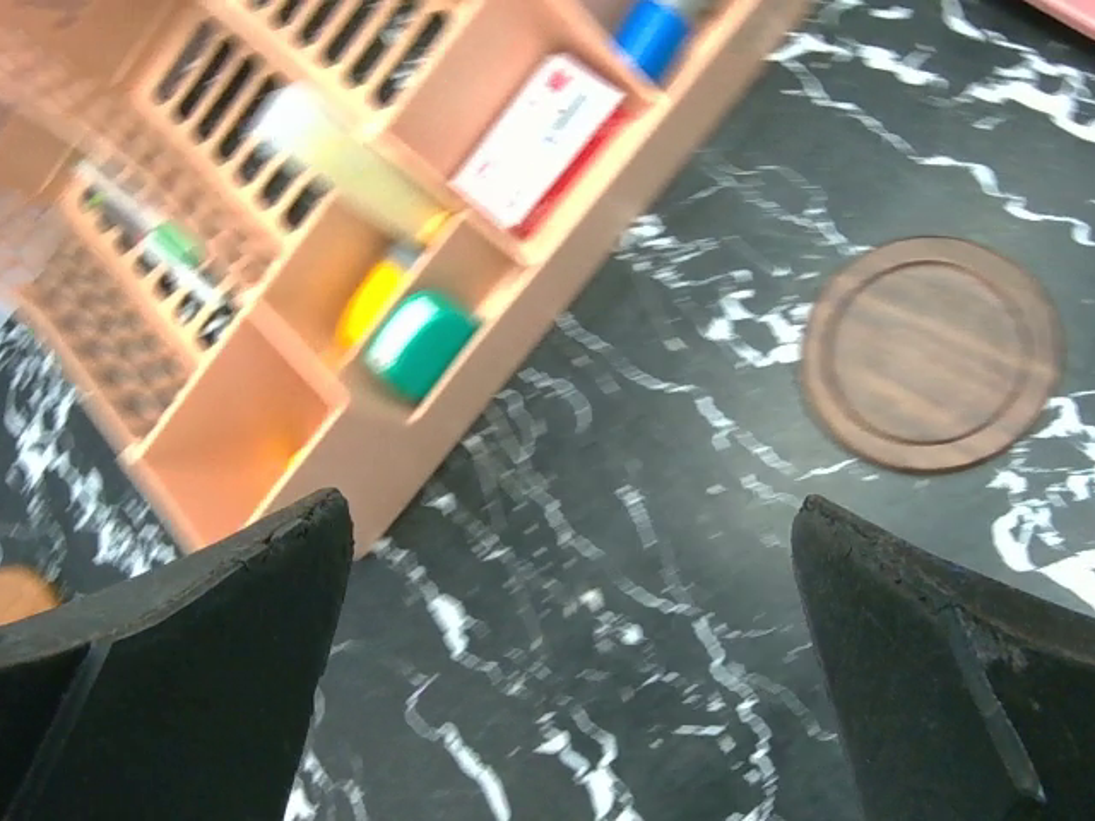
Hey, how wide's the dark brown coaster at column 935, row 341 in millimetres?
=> 88
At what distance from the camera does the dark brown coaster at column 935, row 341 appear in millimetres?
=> 274
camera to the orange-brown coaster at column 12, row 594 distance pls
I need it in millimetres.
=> 420
